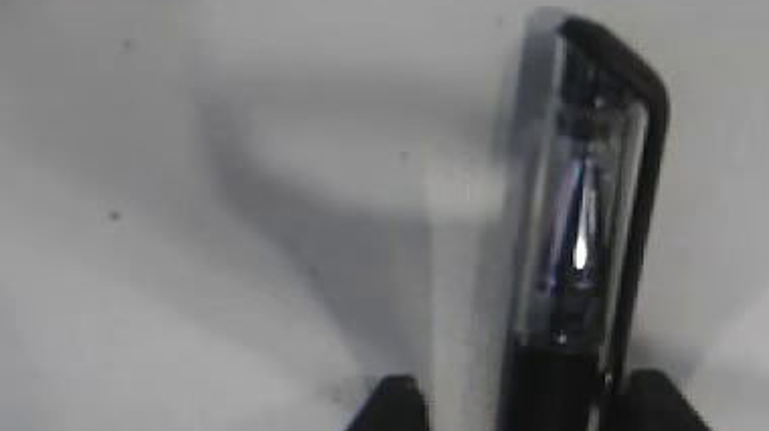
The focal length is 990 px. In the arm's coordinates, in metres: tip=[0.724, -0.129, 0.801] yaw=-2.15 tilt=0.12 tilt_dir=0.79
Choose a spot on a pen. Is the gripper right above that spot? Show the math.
Pen: pixel (559, 417)
Where the gripper would land: (512, 401)
Error right in the image: about 0.006 m
Error up in the image: about 0.000 m
Image right, in the arm's axes = (cos(yaw), sin(yaw)) = (cos(-2.15), sin(-2.15)) = (-0.547, -0.837)
Image up, in the arm's axes = (-sin(yaw), cos(yaw)) = (0.837, -0.547)
Move = error right * image right + error up * image up = 0.006 * (-0.547, -0.837) + 0.000 * (0.837, -0.547) = (-0.003, -0.005) m
Target = tip + move = (0.724, -0.129) + (-0.003, -0.005) = (0.721, -0.134) m
Distance to move = sqrt((-0.003)^2 + (-0.005)^2) = 0.006 m
Lined up (within 0.02 m)? 0.006 < 0.02, so yes
